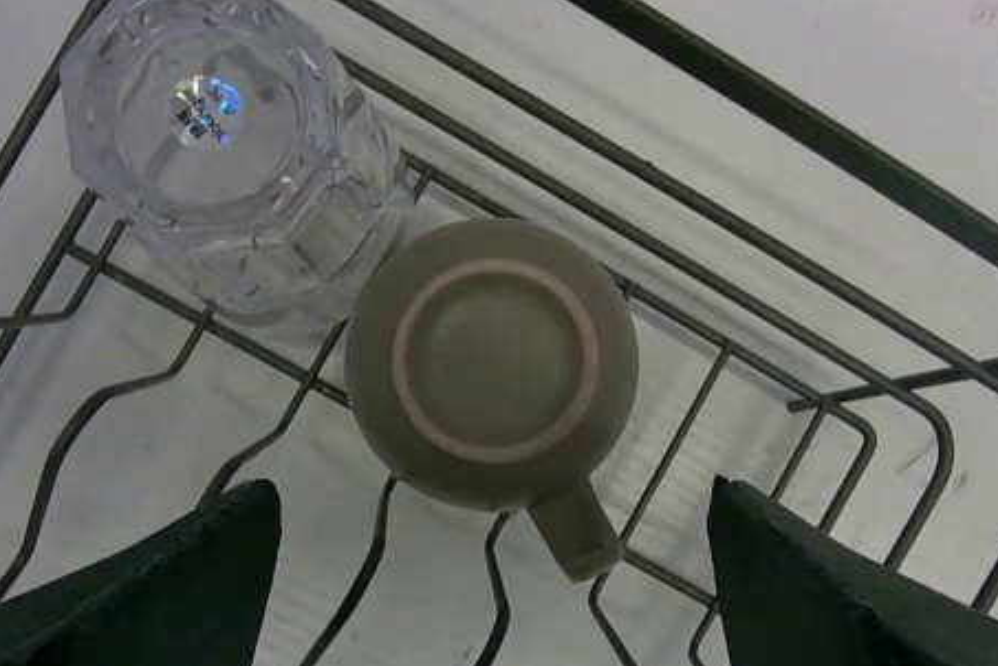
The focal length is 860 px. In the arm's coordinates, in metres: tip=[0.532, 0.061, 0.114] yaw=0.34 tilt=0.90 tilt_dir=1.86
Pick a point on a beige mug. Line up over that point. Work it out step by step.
Beige mug: at (492, 338)
Spot straight below the gripper: (478, 511)
Gap right in the image ≈ 0.002 m
Gap up in the image ≈ 0.038 m
Image right, in the arm's axes = (cos(yaw), sin(yaw)) = (cos(0.34), sin(0.34)) = (0.943, 0.333)
Image up, in the arm's axes = (-sin(yaw), cos(yaw)) = (-0.333, 0.943)
Move = gap right × image right + gap up × image up = 0.002 × (0.943, 0.333) + 0.038 × (-0.333, 0.943) = (-0.011, 0.036) m
Target = tip + move = (0.532, 0.061) + (-0.011, 0.036) = (0.521, 0.097) m
Length of the move = √((-0.011)² + 0.036²) = 0.038 m
Lined up before the move (within 0.02 m)? 0.038 ≥ 0.02, so no
